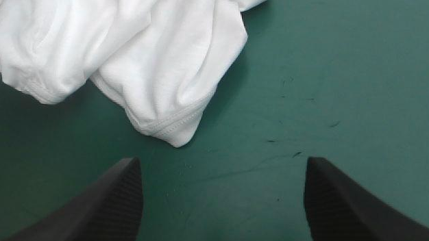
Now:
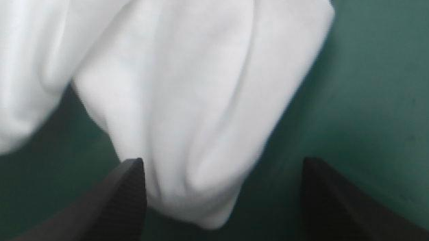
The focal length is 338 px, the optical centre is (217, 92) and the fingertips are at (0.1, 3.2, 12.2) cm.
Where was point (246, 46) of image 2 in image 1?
[207, 47]
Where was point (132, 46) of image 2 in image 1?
[140, 52]
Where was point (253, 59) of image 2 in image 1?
[210, 53]
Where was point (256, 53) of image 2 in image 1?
[212, 51]
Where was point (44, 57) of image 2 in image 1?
[88, 51]
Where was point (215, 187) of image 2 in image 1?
[191, 105]
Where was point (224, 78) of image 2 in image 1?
[197, 58]
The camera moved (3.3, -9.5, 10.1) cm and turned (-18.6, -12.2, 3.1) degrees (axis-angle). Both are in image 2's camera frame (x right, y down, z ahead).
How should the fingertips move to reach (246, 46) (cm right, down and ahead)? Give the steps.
Same point in image 1: (207, 47)
Lens distortion: small
Without the rotation = (207, 47) rotated by (18.6, 12.2, -3.1) degrees = (277, -78)
Shift in y = -78 - 46 = -124 px
Pixels from centre = -78 - 92 = -170 px
Depth = (focal length * move down - pixels from centre * move ahead) / shift = (338 * (-9.5) - (-170) * 10.1) / (-124) = (-3211 - (-1717)) / (-124) = -1494 / (-124) = 12.0 cm
Right of the camera = (x - centre x) * depth / focal length = (246 - 217) * 12.0 / 338 = 1.0 cm
Down from the camera = (y - centre y) * depth / focal length = (46 - 92) * 12.0 / 338 = -1.6 cm
Offset = (right, down, depth) - fingertips = (1.0, -1.6, 12.0) - (0.1, 3.2, 12.2) = (0.9, -4.8, -0.2) cm
Between the fingers? no
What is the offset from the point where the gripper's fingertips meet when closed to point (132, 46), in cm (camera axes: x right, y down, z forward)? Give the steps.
Same point in image 1: (140, 52)
Lens distortion: small
Without the rotation = (140, 52) rotated by (18.6, 12.2, -3.1) degrees = (205, -63)
Shift in y = -63 - 46 = -109 px
Pixels from centre = -63 - 92 = -155 px
Depth = (focal length * move down - pixels from centre * move ahead) / shift = (338 * (-9.5) - (-155) * 10.1) / (-109) = (-3211 - (-1565.5)) / (-109) = -1645.5 / (-109) = 15.1 cm
Right of the camera = (x - centre x) * depth / focal length = (132 - 217) * 15.1 / 338 = -3.8 cm
Down from the camera = (y - centre y) * depth / focal length = (46 - 92) * 15.1 / 338 = -2.1 cm
Offset = (right, down, depth) - fingertips = (-3.8, -2.1, 15.1) - (0.1, 3.2, 12.2) = (-3.9, -5.3, 2.9) cm
Between the fingers? no
